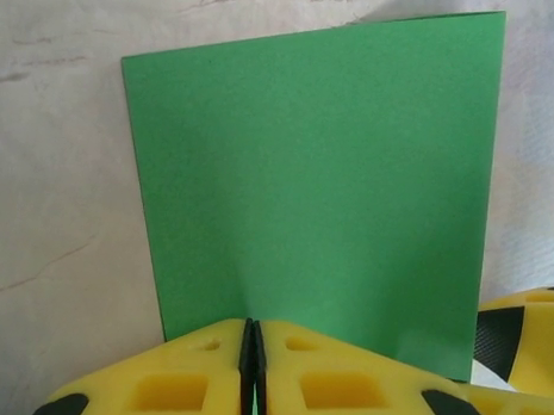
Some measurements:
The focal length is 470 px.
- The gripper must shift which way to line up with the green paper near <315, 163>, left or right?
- For the green paper near <315, 163>, it's right.
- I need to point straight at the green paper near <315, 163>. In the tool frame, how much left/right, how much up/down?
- The gripper should go 0.5 inches right and 1.3 inches up.
